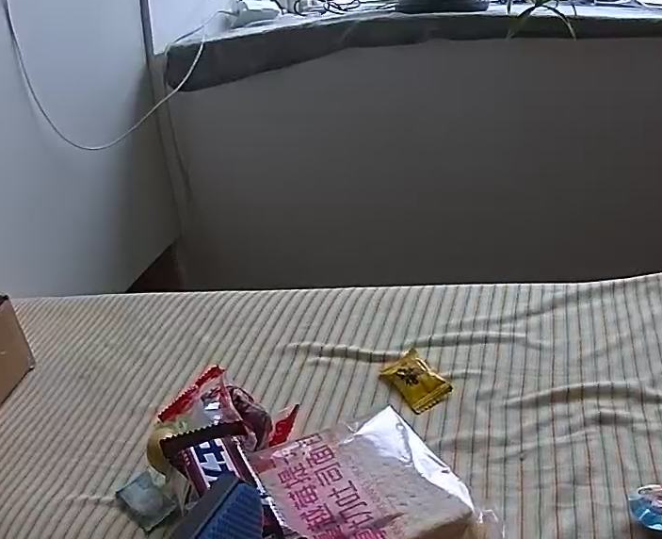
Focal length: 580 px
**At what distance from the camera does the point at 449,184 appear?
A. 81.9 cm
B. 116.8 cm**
A

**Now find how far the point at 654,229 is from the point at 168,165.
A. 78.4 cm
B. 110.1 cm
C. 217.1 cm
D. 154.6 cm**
A

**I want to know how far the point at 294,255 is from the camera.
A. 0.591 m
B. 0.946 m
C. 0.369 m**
B

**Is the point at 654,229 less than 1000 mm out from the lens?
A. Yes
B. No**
A

